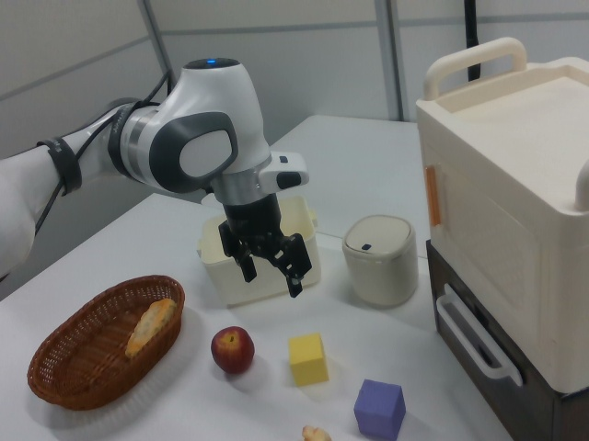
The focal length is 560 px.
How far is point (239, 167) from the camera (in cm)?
69.8
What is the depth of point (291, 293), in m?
0.808
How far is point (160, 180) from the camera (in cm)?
62.5
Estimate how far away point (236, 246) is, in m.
0.862
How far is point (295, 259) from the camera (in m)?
0.760
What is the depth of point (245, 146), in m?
0.690
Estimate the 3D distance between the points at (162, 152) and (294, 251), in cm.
23.6
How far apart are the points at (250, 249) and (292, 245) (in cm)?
8.6
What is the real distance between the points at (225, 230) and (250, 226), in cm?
8.9
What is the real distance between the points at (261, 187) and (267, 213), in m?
0.045
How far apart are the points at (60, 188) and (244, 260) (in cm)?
29.9
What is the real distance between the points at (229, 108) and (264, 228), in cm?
17.6
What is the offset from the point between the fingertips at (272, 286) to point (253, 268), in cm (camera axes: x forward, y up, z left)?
2.3, 2.5, 3.1
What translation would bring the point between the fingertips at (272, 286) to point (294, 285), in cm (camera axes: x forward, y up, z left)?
-4.7, 0.7, -3.2
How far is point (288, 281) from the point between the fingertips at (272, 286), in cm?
5.8
